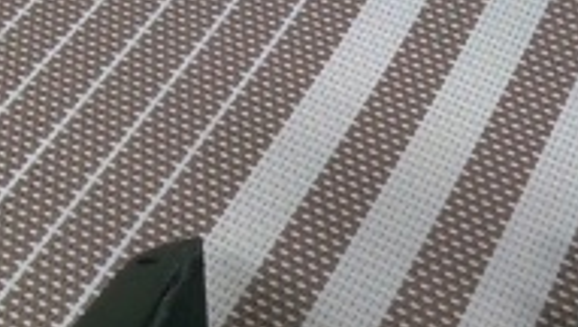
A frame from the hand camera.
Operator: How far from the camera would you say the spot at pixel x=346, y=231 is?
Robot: 0.119 metres, roughly.
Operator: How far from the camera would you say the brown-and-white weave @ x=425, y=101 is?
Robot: 0.131 metres, roughly.
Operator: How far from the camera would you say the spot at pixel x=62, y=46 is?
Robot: 0.143 metres, roughly.
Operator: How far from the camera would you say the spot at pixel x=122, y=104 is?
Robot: 0.135 metres, roughly.
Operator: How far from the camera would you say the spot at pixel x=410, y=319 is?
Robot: 0.110 metres, roughly.
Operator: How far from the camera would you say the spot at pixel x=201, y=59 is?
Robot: 0.139 metres, roughly.
